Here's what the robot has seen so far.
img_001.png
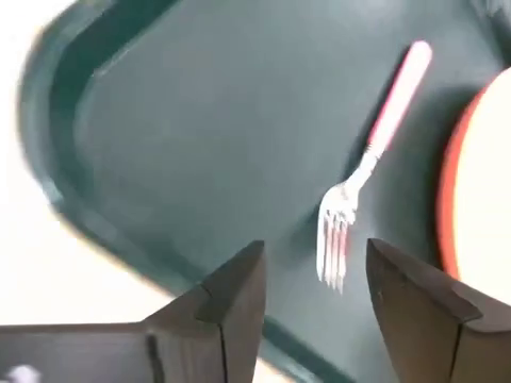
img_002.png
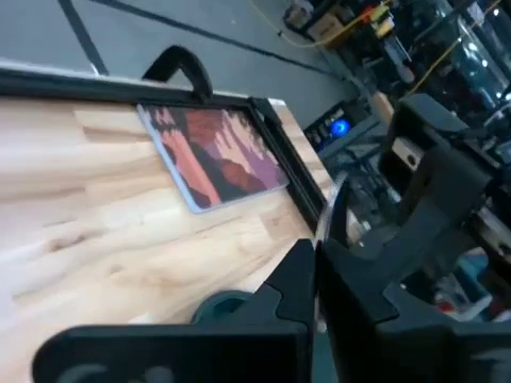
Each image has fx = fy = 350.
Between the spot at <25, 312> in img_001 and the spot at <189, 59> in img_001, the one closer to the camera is the spot at <25, 312> in img_001.
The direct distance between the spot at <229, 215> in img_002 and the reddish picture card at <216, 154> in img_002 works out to 9 centimetres.
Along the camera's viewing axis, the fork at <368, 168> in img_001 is 23 centimetres out.
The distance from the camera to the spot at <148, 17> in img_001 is 17 centimetres.
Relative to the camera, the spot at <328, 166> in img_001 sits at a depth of 22 centimetres.
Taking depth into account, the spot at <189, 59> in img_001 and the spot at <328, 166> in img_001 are 10 centimetres apart.
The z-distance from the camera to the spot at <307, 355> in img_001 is 20 centimetres.
